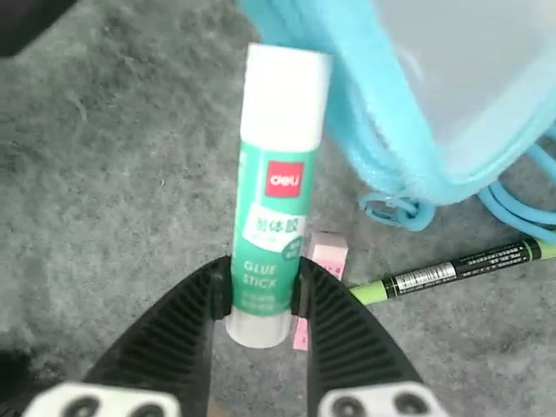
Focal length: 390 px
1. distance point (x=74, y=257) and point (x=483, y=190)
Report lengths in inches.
~7.9 in
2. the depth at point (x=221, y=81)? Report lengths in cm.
~16.8 cm
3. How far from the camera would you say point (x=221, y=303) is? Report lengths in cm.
~11.5 cm
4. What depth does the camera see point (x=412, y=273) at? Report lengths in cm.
~19.8 cm
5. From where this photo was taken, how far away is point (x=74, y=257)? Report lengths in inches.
~7.7 in
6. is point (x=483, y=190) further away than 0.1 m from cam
yep
